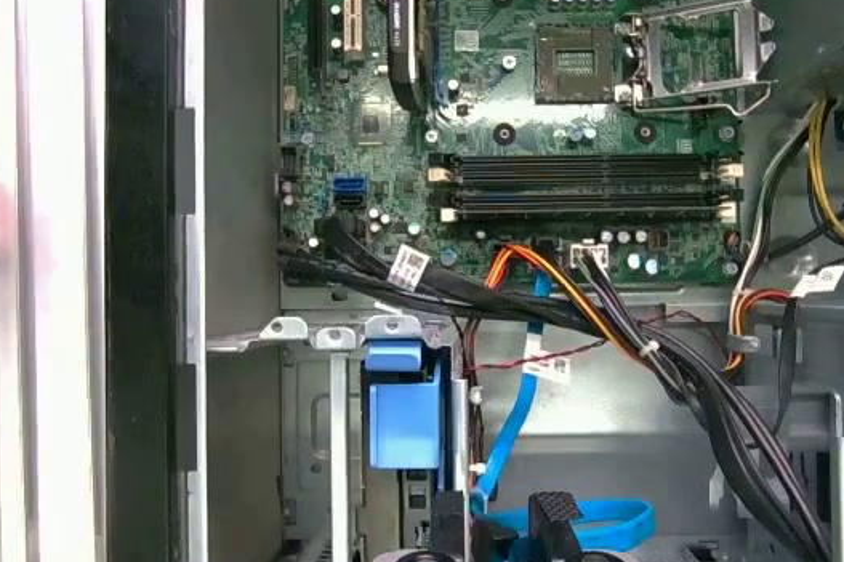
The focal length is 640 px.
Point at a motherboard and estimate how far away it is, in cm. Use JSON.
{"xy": [506, 55], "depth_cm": 34.4}
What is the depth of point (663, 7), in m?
0.342
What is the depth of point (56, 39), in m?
0.366
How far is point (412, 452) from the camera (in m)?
0.199
